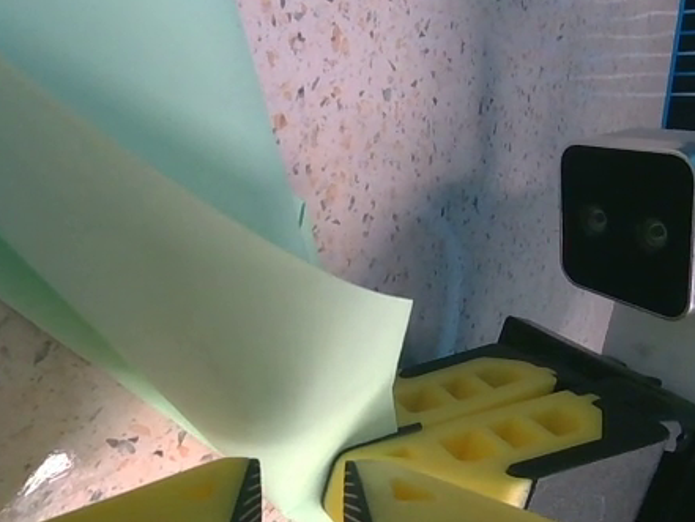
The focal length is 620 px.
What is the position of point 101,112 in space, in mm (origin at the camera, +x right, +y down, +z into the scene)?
(-37, -22, 89)

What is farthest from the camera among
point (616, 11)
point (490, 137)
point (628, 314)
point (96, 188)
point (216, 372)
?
point (616, 11)

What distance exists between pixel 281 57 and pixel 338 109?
0.023 meters

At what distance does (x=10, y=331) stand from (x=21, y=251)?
0.038ft

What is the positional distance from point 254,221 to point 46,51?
0.169 ft

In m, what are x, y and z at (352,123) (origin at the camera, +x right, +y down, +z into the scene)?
(0.001, -0.032, 0.146)

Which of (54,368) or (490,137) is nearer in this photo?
(54,368)

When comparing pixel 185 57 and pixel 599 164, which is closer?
pixel 185 57

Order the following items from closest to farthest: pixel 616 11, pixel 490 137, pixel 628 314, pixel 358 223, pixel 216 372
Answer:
1. pixel 216 372
2. pixel 358 223
3. pixel 628 314
4. pixel 490 137
5. pixel 616 11

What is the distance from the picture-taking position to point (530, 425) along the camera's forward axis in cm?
14.0

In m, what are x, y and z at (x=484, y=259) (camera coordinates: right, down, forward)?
(0.050, -0.001, 0.233)

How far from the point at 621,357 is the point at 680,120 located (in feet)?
1.644

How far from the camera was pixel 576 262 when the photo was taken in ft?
0.581

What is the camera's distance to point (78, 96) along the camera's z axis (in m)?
0.085

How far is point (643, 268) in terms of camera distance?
0.158 metres

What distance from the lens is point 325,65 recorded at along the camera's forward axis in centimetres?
13.3

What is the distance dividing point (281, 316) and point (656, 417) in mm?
92

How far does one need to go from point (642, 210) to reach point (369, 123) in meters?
0.070

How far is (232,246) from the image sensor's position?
100 mm

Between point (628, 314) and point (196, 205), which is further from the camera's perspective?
point (628, 314)

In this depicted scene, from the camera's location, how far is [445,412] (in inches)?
5.79

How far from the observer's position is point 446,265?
0.205 m

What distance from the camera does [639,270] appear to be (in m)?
0.160
